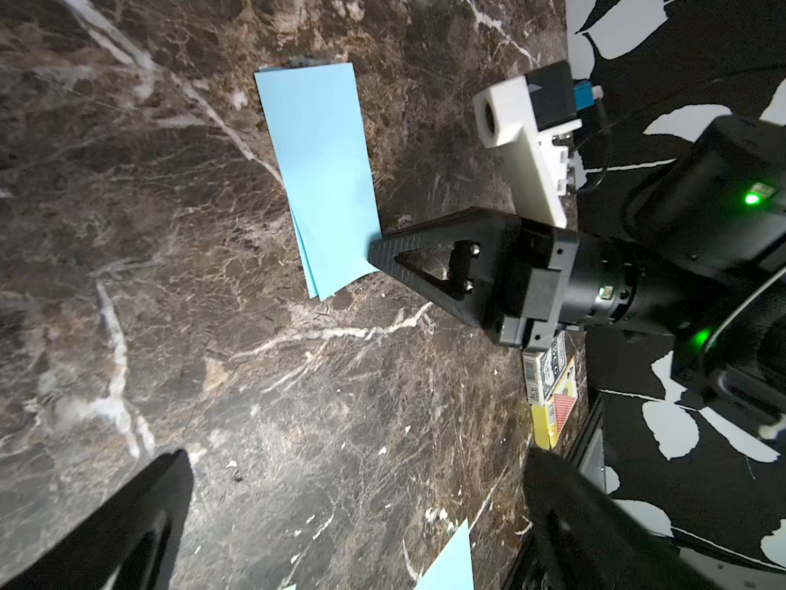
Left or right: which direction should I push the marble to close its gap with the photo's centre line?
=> right
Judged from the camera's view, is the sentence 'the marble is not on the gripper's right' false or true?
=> true
